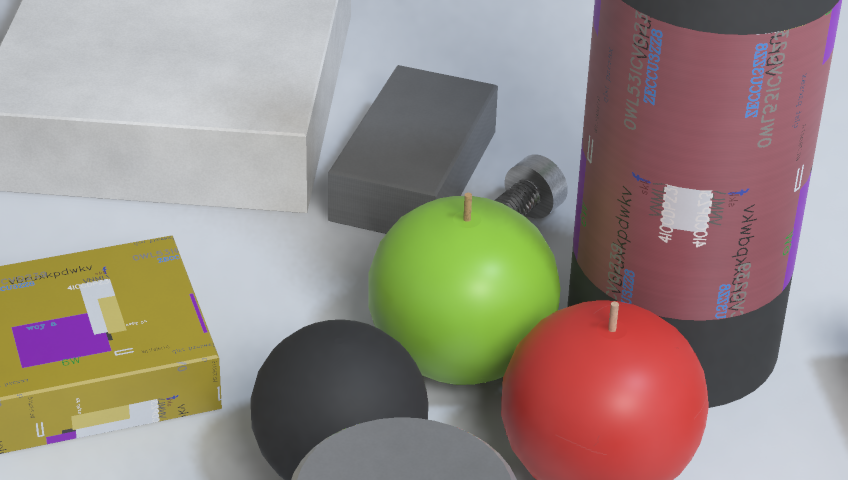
Q1. The block at pixel (411, 148) to the bolt at pixel (534, 187), how far, in centimetres? Tell me briefly.
A1. About 4.9 cm.

Q2. Need depth of the bolt at pixel (534, 187) from the camera. Measure in centimetres. Tell me briefly.
A2. Around 74.2 cm.

Q3. What's the distance from my viewpoint to the block at pixel (411, 148), in centimetres? Tell me briefly.
A3. 74.6 cm.

Q4. what depth is the ball at pixel (330, 388) at
Measure in centimetres. Tell me briefly.
A4. Depth: 59.7 cm.

Q5. Looking at this photo, is the surface at (713, 24) or the surface at (431, 139) farther from where the picture was taken? Answer in a sentence.
A5. That would be the surface at (431, 139).

Q6. Measure how far the ball at pixel (330, 388) and the surface at (715, 23) are from each other. Measure in centimetres. Answer in a sentence.
A6. It comes to 15.9 cm.

